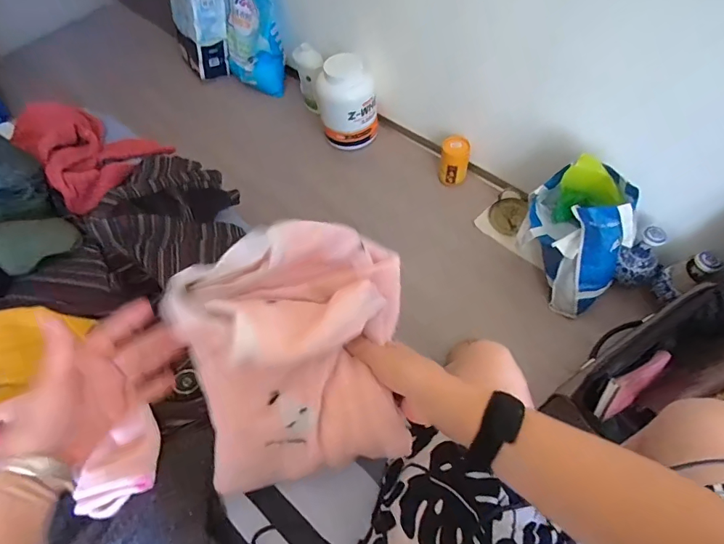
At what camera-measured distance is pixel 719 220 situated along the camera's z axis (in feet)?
3.781

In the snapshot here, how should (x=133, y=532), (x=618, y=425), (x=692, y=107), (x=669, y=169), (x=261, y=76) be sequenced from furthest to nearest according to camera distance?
(x=261, y=76)
(x=669, y=169)
(x=692, y=107)
(x=618, y=425)
(x=133, y=532)

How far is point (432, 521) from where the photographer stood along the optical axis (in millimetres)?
405

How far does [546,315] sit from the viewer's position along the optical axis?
110.3 cm

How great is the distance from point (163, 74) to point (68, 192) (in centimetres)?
130.9

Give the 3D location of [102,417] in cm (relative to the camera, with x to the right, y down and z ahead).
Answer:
(-22.2, 12.4, 36.1)

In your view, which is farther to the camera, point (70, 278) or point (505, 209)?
point (505, 209)

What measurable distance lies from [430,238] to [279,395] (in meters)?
0.924

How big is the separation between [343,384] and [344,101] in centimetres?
110.3

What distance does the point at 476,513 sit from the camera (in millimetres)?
407

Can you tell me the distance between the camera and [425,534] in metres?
0.400

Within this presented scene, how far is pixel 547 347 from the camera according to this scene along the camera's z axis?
3.585 ft

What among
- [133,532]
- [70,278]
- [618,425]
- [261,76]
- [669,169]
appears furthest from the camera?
[261,76]

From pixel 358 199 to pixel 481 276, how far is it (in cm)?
46.7

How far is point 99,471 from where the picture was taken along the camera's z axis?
1.459ft

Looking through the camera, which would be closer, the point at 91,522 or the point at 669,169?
the point at 91,522

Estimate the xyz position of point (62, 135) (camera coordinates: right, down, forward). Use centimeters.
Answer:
(-52.6, -23.9, 74.3)

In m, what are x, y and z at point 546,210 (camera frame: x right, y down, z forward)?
(0.464, -0.154, 1.063)

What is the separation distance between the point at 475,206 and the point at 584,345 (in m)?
0.491

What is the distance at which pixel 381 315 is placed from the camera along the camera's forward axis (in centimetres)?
46.5

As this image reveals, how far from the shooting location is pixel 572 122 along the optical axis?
1.492 metres

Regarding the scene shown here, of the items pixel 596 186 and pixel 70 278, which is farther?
pixel 596 186

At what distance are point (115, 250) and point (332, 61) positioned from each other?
90.3cm
